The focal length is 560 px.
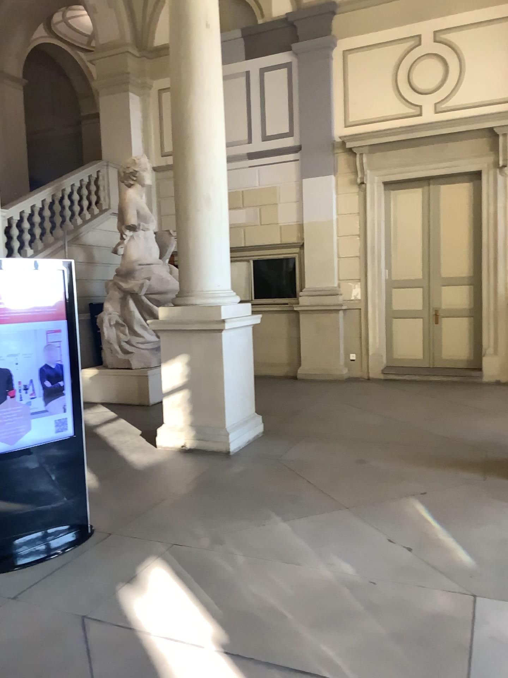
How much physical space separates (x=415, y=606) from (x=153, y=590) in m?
1.33

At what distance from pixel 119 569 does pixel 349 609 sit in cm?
131

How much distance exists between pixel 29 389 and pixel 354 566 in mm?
2228

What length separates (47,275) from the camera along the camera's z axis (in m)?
3.54

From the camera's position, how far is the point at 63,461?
3.59 m

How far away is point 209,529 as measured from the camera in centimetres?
368

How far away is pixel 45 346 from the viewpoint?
3576 mm

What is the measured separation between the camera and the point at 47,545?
335cm

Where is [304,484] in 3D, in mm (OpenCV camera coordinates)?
(411, 1223, 4488)

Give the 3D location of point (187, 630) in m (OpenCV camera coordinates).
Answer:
(-0.30, 1.39, 2.61)

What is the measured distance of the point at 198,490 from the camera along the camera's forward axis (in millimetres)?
4434

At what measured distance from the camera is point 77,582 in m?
3.06

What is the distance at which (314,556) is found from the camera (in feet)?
10.7

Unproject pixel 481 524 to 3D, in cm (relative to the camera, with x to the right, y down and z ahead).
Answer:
(148, 124, 362)

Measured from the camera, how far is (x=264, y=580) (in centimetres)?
302
